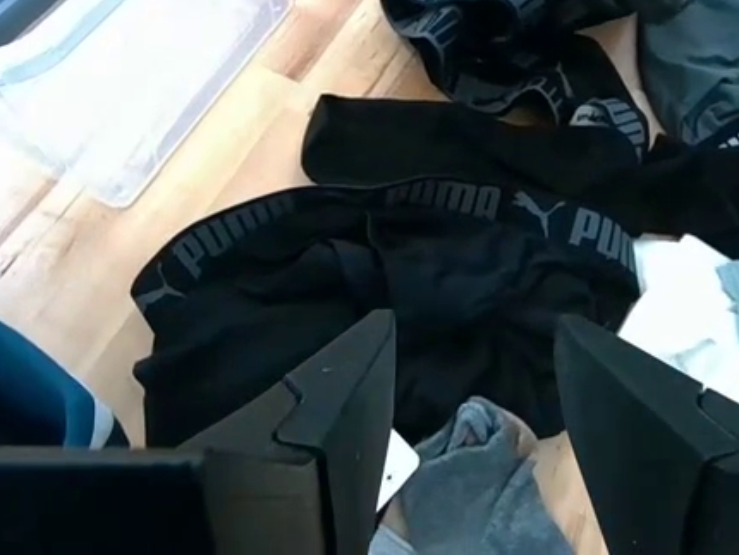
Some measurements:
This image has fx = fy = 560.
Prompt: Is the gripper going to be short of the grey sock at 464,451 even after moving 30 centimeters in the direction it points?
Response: No

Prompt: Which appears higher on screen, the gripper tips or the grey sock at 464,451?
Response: The gripper tips

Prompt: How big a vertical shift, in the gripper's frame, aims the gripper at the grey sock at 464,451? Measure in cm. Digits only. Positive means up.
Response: -14.2

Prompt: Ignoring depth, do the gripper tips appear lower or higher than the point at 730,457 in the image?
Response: Higher

